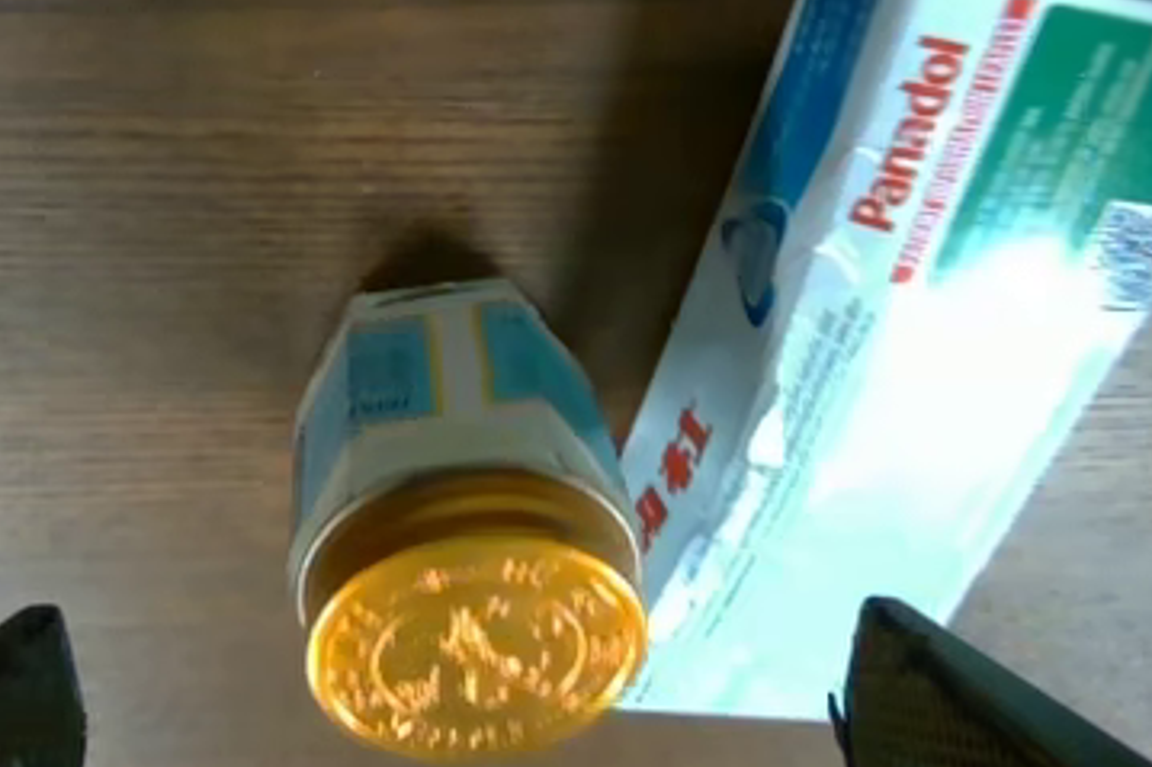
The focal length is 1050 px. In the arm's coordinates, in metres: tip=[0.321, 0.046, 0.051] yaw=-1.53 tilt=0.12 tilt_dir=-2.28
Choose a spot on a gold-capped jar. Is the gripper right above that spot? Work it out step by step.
Gold-capped jar: pixel (463, 547)
Going straight down, the gripper lands at: (459, 610)
Gap right in the image ~ 0.000 m
Gap up in the image ~ 0.007 m
Image right, in the arm's axes = (cos(yaw), sin(yaw)) = (cos(-1.53), sin(-1.53)) = (0.041, -0.999)
Image up, in the arm's axes = (-sin(yaw), cos(yaw)) = (0.999, 0.041)
Move = gap right * image right + gap up * image up = 0.000 * (0.041, -0.999) + 0.007 * (0.999, 0.041) = (0.007, 0.000) m
New position = tip + move = (0.321, 0.046) + (0.007, 0.000) = (0.328, 0.046) m
Distance to move = sqrt(0.007**2 + 0.000**2) = 0.007 m
Lined up (within 0.02 m)? 0.007 < 0.02, so yes
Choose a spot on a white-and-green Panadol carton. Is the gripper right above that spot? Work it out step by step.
White-and-green Panadol carton: pixel (1028, 94)
Going straight down, the gripper lands at: (459, 610)
Gap right in the image ~ 0.063 m
Gap up in the image ~ 0.040 m
Image right, in the arm's axes = (cos(yaw), sin(yaw)) = (cos(-1.53), sin(-1.53)) = (0.041, -0.999)
Image up, in the arm's axes = (-sin(yaw), cos(yaw)) = (0.999, 0.041)
Move = gap right * image right + gap up * image up = 0.063 * (0.041, -0.999) + 0.040 * (0.999, 0.041) = (0.043, -0.061) m
New position = tip + move = (0.321, 0.046) + (0.043, -0.061) = (0.364, -0.015) m
Distance to move = sqrt(0.043**2 + (-0.061)**2) = 0.075 m
Lined up (within 0.02 m)? 0.075 >= 0.02, so no
